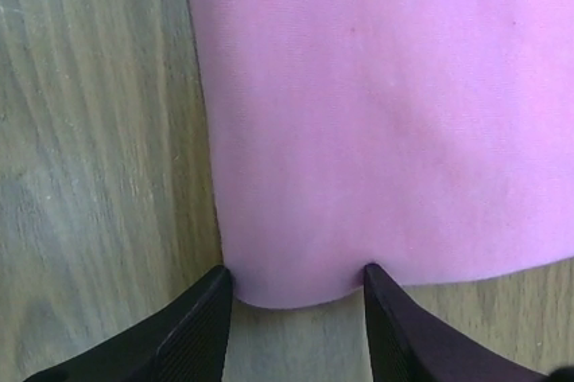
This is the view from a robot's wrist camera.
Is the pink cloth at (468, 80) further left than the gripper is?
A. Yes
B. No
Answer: B. No
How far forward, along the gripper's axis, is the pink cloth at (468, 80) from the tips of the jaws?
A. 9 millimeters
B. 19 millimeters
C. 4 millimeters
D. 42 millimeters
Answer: D. 42 millimeters
